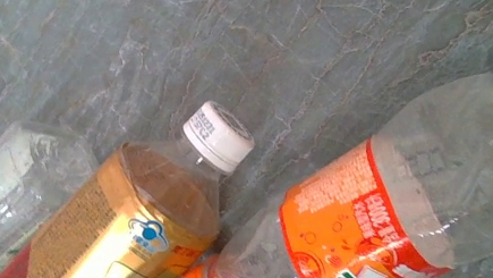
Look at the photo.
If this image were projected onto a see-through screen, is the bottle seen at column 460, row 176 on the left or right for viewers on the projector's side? Right.
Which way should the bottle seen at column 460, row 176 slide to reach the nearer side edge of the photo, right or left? Right.
